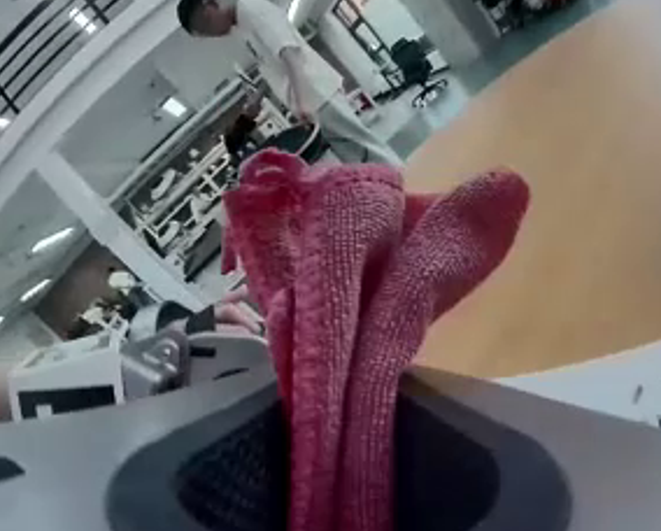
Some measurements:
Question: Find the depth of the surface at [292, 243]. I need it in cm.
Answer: 9.1 cm from the camera.

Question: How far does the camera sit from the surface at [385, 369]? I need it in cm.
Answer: Roughly 8.6 cm from the viewpoint.

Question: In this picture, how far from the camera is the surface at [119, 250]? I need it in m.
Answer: 3.445 m from the camera.

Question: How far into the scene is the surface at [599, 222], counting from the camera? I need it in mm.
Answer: Roughly 211 mm from the viewpoint.

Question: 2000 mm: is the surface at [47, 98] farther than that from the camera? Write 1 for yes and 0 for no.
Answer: 1

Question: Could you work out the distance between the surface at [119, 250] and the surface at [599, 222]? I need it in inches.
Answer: Just about 158.8 in.

